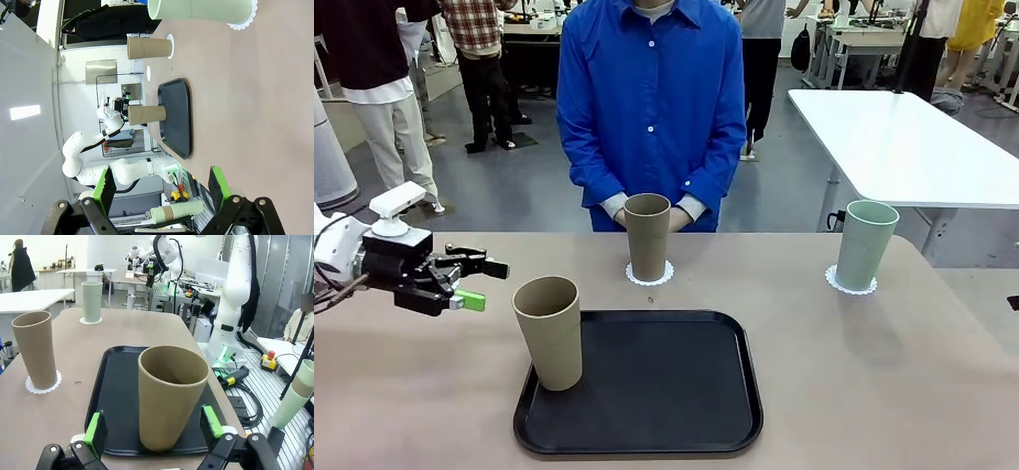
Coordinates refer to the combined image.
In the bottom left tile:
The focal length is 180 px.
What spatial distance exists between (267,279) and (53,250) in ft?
14.555

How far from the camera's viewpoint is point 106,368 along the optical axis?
0.429 meters

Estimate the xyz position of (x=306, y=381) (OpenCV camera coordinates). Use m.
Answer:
(0.439, 0.078, 0.382)

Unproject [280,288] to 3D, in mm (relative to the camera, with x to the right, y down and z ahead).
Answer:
(2298, -1253, 2585)

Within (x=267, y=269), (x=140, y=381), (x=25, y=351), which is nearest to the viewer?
(x=140, y=381)

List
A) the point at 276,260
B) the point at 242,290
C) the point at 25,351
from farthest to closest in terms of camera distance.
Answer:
the point at 276,260 > the point at 242,290 > the point at 25,351

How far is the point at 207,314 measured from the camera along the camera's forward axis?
2621 millimetres

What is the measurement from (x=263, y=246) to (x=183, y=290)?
2394 millimetres

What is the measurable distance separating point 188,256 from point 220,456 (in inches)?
176.79

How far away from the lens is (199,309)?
246.4 cm

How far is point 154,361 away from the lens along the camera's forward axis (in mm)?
244

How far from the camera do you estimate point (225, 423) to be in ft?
1.031

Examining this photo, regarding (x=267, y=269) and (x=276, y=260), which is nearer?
(x=276, y=260)

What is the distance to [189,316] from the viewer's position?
277.9cm

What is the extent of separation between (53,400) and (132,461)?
0.204 metres

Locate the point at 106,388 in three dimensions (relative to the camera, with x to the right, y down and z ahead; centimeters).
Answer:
(-10.9, 7.3, 37.2)

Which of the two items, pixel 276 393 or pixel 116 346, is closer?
pixel 116 346

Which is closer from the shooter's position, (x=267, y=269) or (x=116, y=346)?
(x=116, y=346)

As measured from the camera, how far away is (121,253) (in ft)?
11.796

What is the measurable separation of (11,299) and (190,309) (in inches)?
92.39

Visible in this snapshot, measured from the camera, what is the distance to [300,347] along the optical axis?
104.6 cm

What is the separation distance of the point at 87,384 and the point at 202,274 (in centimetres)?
229.3

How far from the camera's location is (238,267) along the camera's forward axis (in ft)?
1.979
